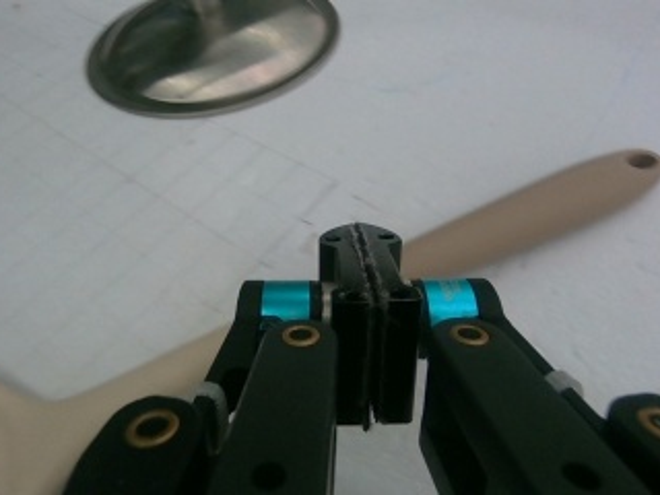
1. Distance from camera: which is greater, pixel 648,112 or pixel 531,205?
A. pixel 648,112
B. pixel 531,205
A
2. Distance from camera: which is greater, pixel 38,52 or the spatula @ 533,203?
A. the spatula @ 533,203
B. pixel 38,52
B
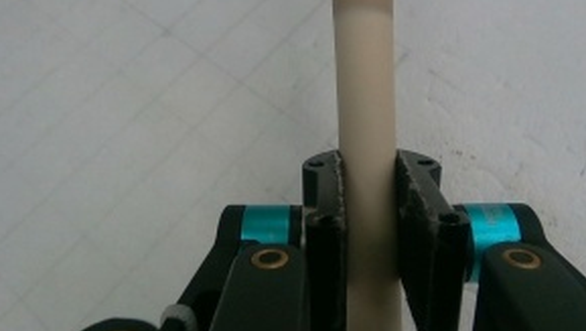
3. Distance from camera: which is greater, pixel 560,1 or the pale shaft @ 365,133?
A. pixel 560,1
B. the pale shaft @ 365,133
A
4. Distance from camera: which is greater, pixel 536,76 or pixel 240,7?
A. pixel 536,76
B. pixel 240,7
B
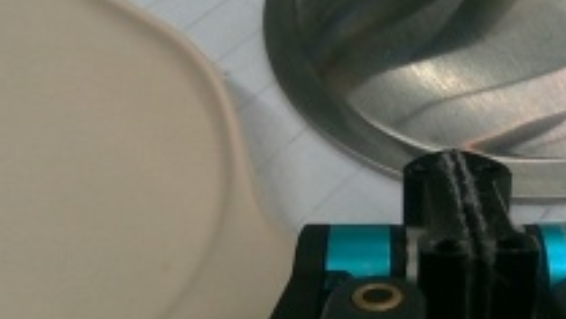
5. Distance from camera: which is greater, pixel 464,131 or pixel 209,39?
A. pixel 464,131
B. pixel 209,39
B
6. Distance from camera: which is greater, pixel 128,163 or pixel 301,179?
A. pixel 128,163
B. pixel 301,179
B
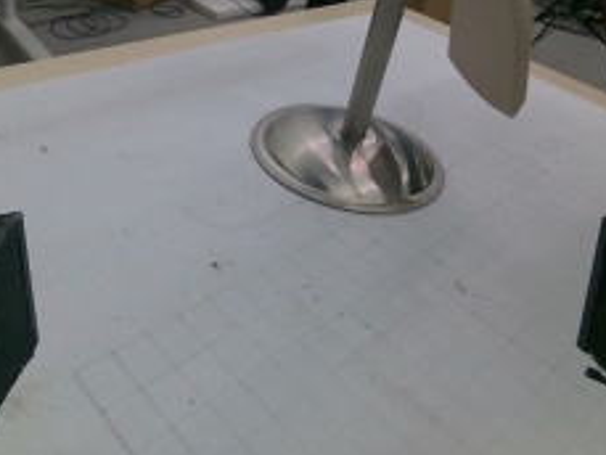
7. Distance from camera: which is greater, pixel 530,96 or pixel 144,178?
A. pixel 530,96
B. pixel 144,178
A
8. Distance from camera: which is greater, pixel 422,310 or pixel 564,226?
A. pixel 564,226
B. pixel 422,310
A
